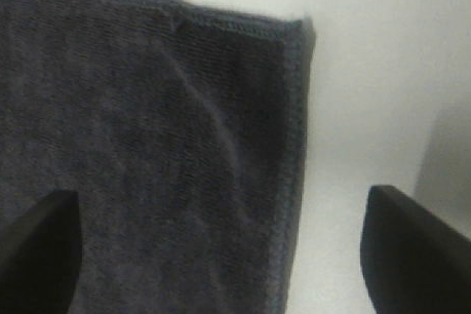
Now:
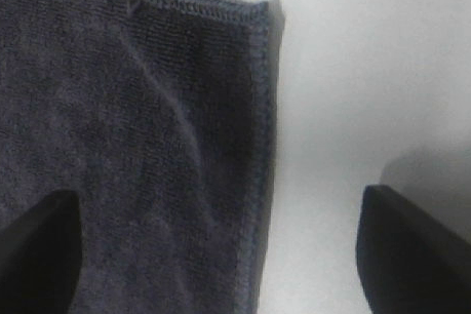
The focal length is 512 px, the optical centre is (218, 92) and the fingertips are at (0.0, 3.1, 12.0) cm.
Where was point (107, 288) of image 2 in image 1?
[143, 283]
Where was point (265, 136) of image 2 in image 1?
[296, 141]
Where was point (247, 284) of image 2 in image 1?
[278, 277]
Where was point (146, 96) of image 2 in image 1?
[185, 105]
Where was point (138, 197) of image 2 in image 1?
[174, 197]
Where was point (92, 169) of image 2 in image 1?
[132, 172]
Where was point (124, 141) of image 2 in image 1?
[163, 145]
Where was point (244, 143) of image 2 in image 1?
[277, 146]
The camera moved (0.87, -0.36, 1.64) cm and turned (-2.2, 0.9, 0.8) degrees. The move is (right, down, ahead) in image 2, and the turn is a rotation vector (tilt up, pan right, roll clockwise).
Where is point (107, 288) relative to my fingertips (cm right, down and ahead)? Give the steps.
Same point in image 1: (143, 283)
Lens distortion: small
With the camera's turn undone = (143, 283) rotated by (2.2, -0.9, -0.8) degrees = (138, 262)
Parallax in x = 138 - 107 = 31 px
Pixels from centre = 138 - 218 = -80 px
Depth = (focal length * move right - pixels from centre * move ahead) / parallax = (512 * 0.87 - (-80) * 1.64) / 31 = (445.44 - (-131.2)) / 31 = 576.64 / 31 = 18.6 cm
Right of the camera = (x - centre x) * depth / focal length = (107 - 218) * 18.6 / 512 = -4.0 cm
Down from the camera = (y - centre y) * depth / focal length = (288 - 92) * 18.6 / 512 = 7.1 cm
Offset = (right, down, depth) - fingertips = (-4.0, 7.1, 18.6) - (0.0, 3.1, 12.0) = (-4.0, 4.0, 6.6) cm
Would closing now pinch that exact spot? no
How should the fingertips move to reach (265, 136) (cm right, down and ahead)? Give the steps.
Same point in image 1: (296, 141)
Lens distortion: small
With the camera's turn undone = (296, 141) rotated by (2.2, -0.9, -0.8) degrees = (288, 120)
Parallax in x = 288 - 265 = 23 px
Pixels from centre = 288 - 218 = 70 px
Depth = (focal length * move right - pixels from centre * move ahead) / parallax = (512 * 0.87 - 70 * 1.64) / 23 = (445.44 - 114.8) / 23 = 330.64 / 23 = 14.4 cm
Right of the camera = (x - centre x) * depth / focal length = (265 - 218) * 14.4 / 512 = 1.3 cm
Down from the camera = (y - centre y) * depth / focal length = (136 - 92) * 14.4 / 512 = 1.2 cm
Offset = (right, down, depth) - fingertips = (1.3, 1.2, 14.4) - (0.0, 3.1, 12.0) = (1.3, -1.9, 2.4) cm
Would closing now pinch that exact spot? no
